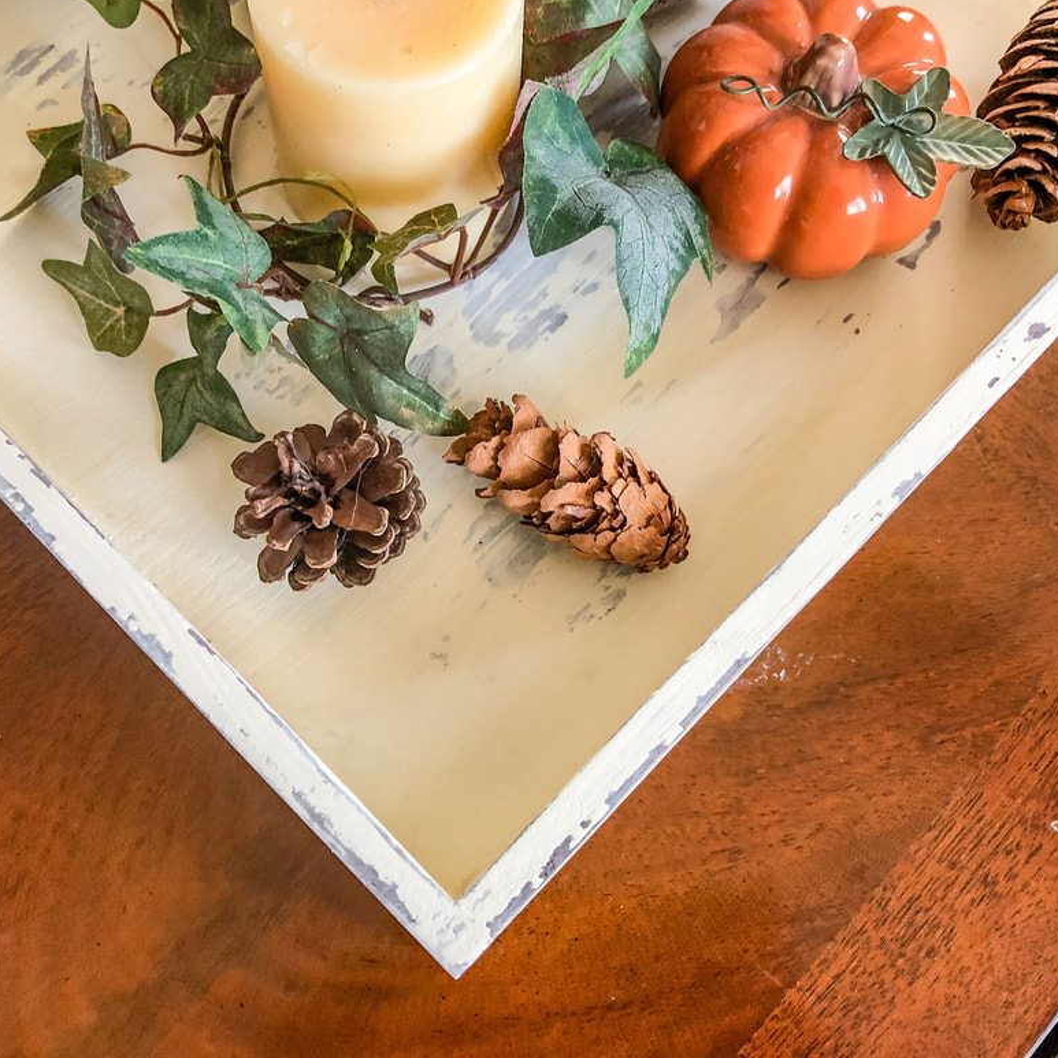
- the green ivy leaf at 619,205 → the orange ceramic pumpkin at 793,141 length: 0.057 m.
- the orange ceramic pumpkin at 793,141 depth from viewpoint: 0.399 m.
